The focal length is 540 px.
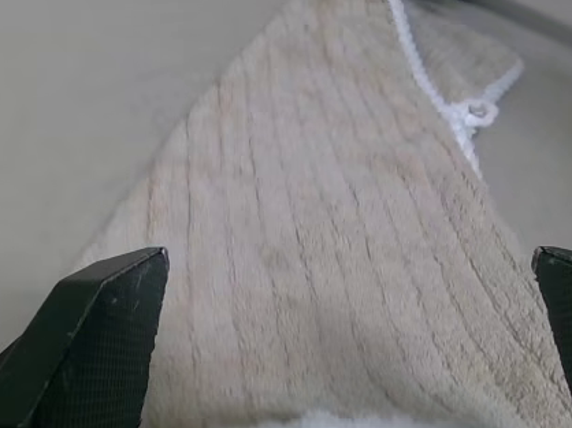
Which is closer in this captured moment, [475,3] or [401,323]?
[401,323]

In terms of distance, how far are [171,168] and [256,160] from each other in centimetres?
3.5

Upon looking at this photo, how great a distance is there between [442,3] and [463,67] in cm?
12.5

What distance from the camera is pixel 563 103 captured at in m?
0.357

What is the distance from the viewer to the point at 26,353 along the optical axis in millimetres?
64

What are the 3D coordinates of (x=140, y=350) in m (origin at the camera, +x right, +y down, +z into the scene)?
(-0.024, 0.022, 0.088)

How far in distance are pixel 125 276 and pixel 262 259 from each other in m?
0.096

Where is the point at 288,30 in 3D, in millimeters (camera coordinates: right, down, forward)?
(1, -110, 325)

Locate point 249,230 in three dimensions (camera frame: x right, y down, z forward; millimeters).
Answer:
(-12, 6, 188)

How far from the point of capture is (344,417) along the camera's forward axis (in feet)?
0.458

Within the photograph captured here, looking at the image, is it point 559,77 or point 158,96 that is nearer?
point 158,96

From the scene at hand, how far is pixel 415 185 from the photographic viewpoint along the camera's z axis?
0.231m

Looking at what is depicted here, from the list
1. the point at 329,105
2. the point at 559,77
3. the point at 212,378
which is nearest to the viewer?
the point at 212,378

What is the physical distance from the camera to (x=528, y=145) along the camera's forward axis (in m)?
0.300

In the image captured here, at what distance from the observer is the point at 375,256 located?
193mm

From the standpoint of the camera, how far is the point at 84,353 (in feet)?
0.222

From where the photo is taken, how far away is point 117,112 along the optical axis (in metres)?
0.233

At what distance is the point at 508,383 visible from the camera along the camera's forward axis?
0.499ft

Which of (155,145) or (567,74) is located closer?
(155,145)

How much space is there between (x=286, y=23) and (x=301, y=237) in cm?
19.0

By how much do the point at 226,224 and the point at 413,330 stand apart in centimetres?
7.2

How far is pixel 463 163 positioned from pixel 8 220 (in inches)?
7.29

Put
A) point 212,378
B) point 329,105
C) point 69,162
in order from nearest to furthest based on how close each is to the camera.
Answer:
point 212,378, point 69,162, point 329,105
